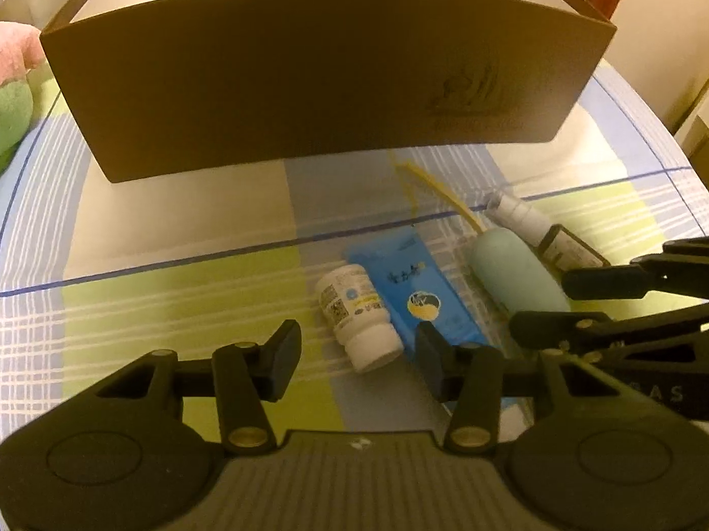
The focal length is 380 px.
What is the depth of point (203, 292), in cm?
18.7
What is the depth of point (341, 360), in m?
0.179
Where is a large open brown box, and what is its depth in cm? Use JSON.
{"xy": [319, 76], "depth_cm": 18.8}
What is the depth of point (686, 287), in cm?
13.9
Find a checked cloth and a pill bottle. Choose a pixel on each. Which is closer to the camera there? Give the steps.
Checked cloth: pixel (156, 300), depth ~ 18.1 cm
Pill bottle: pixel (357, 320), depth ~ 16.0 cm
Compare the depths: 16.0 < 18.1
Closer: pill bottle
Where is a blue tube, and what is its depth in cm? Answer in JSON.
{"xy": [421, 295], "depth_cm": 19.6}
